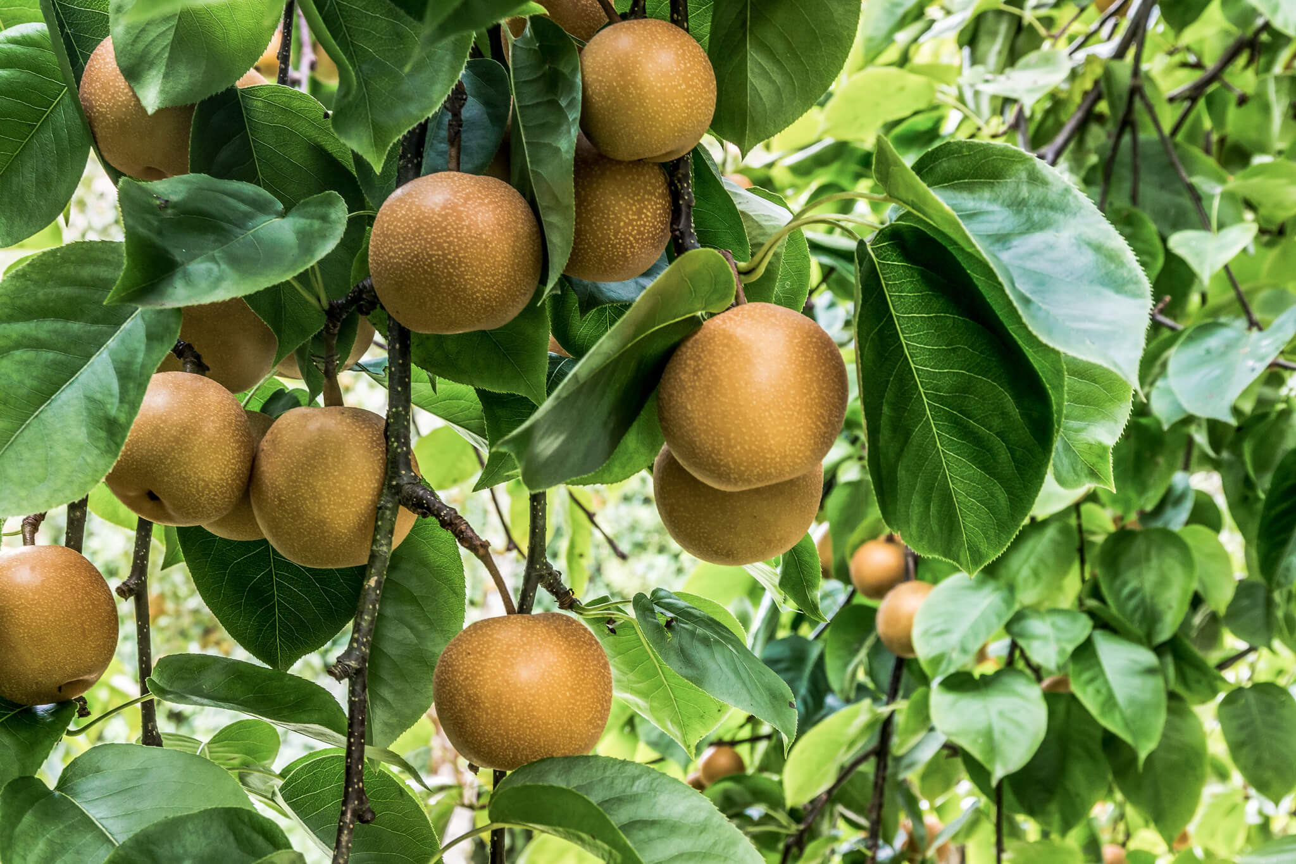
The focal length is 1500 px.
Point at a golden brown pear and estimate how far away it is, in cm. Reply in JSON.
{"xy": [753, 398], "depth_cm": 53.0}
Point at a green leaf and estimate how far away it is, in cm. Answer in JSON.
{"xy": [947, 403], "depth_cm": 57.7}
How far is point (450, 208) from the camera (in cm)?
54.5
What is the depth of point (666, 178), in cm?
59.4
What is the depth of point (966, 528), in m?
0.587
